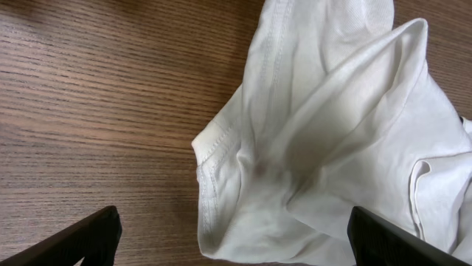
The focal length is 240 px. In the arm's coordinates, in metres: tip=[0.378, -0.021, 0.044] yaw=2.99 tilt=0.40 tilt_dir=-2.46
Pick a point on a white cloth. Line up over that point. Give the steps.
White cloth: at (335, 135)
Where the gripper would land: (211, 177)
Gap right in the image ≈ 0.071 m
Gap up in the image ≈ 0.025 m
Image right, in the arm's axes = (cos(yaw), sin(yaw)) = (cos(2.99), sin(2.99)) = (-0.989, 0.151)
Image up, in the arm's axes = (-sin(yaw), cos(yaw)) = (-0.151, -0.989)
Move = gap right × image right + gap up × image up = 0.071 × (-0.989, 0.151) + 0.025 × (-0.151, -0.989) = (-0.074, -0.014) m
Goal = tip + move = (0.378, -0.021) + (-0.074, -0.014) = (0.304, -0.035) m
Distance to move = √((-0.074)² + (-0.014)²) = 0.075 m
Already lined up (within 0.02 m)? 0.075 ≥ 0.02, so no
